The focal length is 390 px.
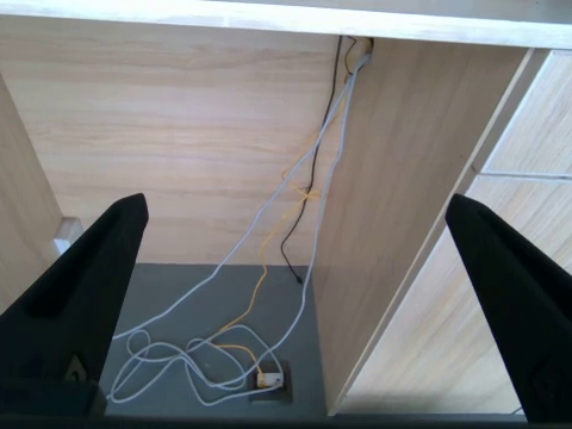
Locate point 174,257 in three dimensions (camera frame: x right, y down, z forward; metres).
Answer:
(-0.339, 0.134, 1.200)

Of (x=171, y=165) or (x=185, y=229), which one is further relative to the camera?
(x=185, y=229)

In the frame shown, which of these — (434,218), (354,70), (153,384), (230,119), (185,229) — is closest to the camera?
(434,218)

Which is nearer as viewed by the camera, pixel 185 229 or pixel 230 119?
pixel 230 119

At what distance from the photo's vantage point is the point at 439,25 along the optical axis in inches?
11.45

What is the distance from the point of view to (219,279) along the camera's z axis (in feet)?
3.872

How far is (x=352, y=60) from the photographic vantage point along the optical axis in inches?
30.27

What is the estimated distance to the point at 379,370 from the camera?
2.375 feet

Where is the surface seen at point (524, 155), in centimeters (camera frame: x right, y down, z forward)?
(22.1, -5.4, 37.9)

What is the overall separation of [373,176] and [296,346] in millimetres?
582

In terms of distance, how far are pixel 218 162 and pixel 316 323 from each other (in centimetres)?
52.2

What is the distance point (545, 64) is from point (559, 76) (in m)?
0.018

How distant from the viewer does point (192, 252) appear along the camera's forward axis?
3.887 ft

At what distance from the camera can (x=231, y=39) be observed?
2.507ft

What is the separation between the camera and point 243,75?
810 mm

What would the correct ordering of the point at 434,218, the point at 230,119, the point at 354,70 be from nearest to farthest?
the point at 434,218 → the point at 354,70 → the point at 230,119

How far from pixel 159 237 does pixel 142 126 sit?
36.8 centimetres

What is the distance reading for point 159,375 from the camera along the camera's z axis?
3.285ft

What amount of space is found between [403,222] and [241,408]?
2.229 feet

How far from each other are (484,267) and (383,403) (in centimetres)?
85.3

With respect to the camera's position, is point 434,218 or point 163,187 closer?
point 434,218

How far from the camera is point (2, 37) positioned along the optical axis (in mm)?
737

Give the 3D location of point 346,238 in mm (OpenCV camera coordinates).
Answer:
(127, 53, 848)
